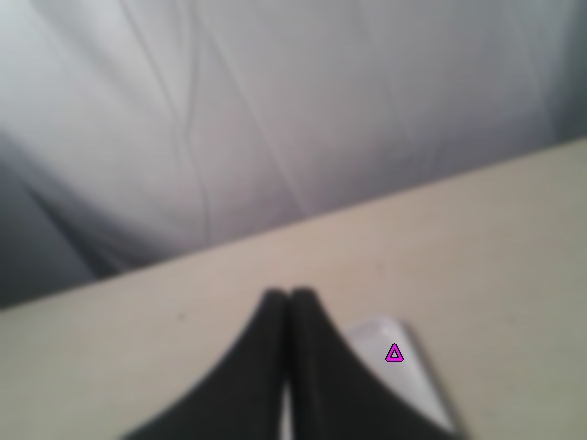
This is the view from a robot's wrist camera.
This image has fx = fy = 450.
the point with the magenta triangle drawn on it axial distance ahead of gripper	28.3 cm.
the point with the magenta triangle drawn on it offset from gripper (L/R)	Right: 11.0 cm.
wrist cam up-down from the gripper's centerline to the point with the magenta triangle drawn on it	Down: 23.8 cm.
